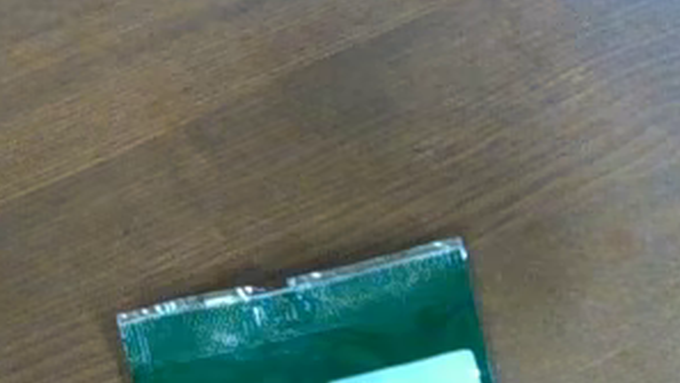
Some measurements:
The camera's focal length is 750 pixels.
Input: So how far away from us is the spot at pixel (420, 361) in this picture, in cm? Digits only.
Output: 29.6
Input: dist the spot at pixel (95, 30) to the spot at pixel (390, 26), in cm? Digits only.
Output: 13.2
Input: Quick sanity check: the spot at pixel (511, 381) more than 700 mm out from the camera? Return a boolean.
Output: False
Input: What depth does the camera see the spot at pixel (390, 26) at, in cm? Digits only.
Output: 33.8
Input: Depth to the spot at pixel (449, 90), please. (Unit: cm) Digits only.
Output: 33.3
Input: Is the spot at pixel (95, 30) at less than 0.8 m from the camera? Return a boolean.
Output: True
